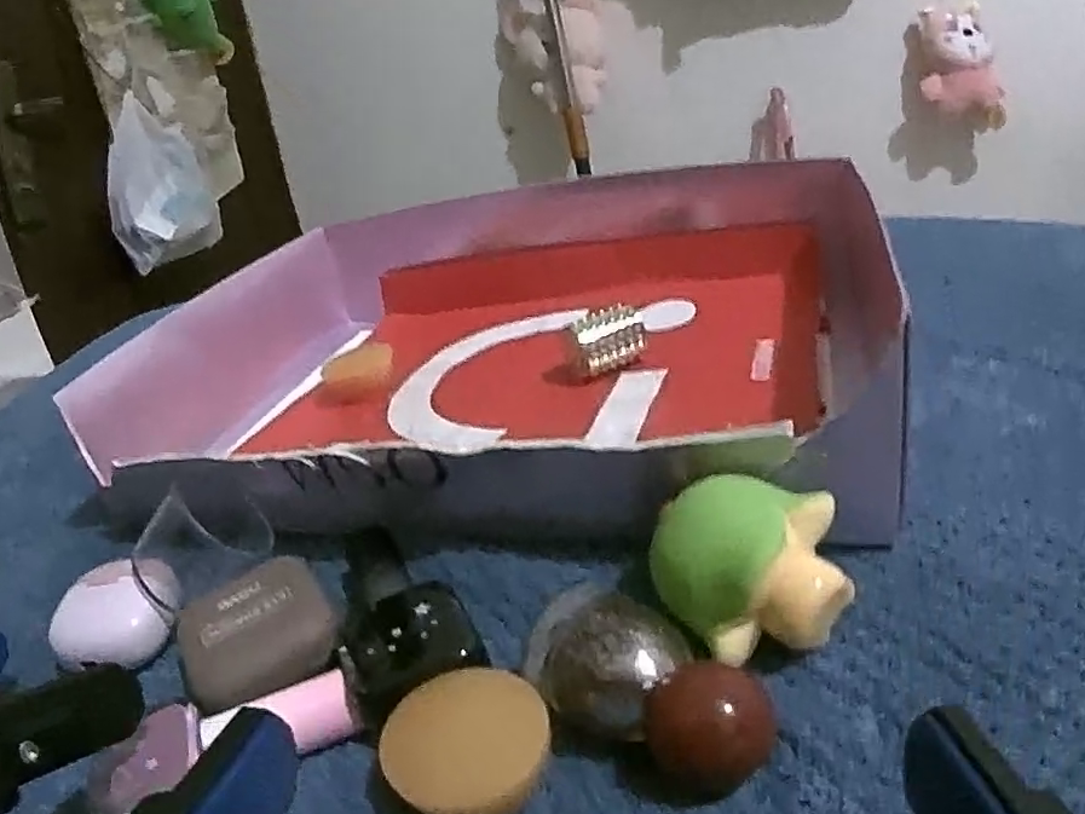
**The green toy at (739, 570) vs the brown ball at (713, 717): which is smaller in real life?**
the brown ball

**When the brown ball is moved to the green toy, is the motion up or down in the image?**
up

**what sideways direction should the green toy move in to be centred in the image horizontally?**
left

